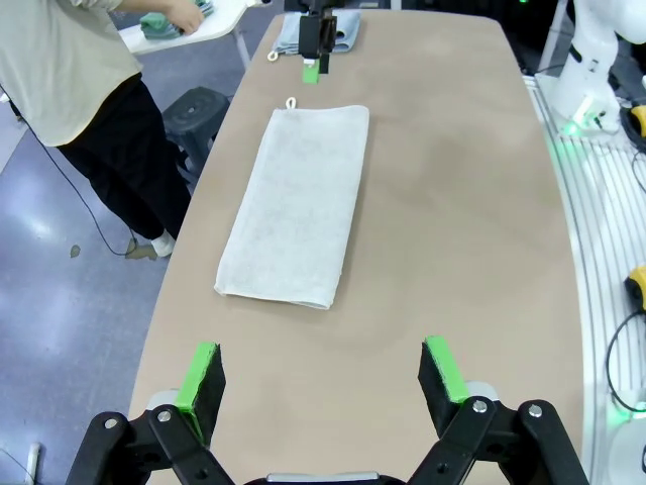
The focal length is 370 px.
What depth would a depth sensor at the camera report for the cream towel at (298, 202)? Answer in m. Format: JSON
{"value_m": 0.539}
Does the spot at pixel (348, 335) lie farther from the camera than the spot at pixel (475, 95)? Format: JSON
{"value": false}
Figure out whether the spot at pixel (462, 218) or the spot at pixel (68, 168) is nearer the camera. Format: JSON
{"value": "spot at pixel (462, 218)"}
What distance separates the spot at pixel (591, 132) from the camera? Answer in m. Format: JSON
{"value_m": 0.693}
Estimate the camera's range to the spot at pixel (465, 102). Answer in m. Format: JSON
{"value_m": 0.605}
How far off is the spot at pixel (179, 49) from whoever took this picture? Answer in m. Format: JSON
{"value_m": 2.493}
